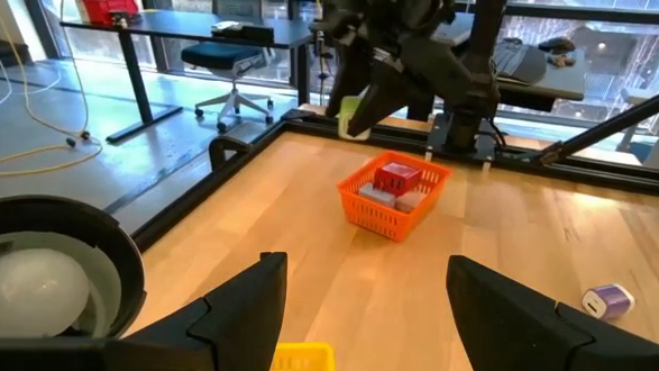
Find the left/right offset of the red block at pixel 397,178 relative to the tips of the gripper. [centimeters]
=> right 7.7cm
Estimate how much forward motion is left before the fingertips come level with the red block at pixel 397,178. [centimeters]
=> 38.2cm
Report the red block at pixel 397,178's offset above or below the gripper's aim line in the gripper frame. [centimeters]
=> down 7.8cm
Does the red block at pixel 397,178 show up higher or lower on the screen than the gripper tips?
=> higher
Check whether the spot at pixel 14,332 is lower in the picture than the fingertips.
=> yes
